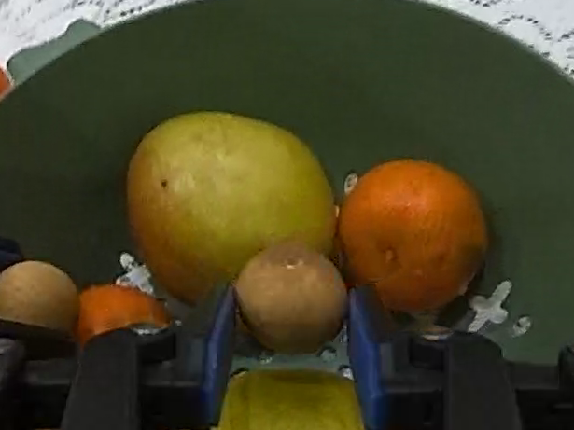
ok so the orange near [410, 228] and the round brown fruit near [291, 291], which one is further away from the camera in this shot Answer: the orange
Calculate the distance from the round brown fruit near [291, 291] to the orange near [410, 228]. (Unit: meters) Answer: 0.072 meters
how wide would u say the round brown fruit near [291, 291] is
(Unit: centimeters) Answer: 2.2 centimeters
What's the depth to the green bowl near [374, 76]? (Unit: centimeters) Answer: 22.2 centimeters
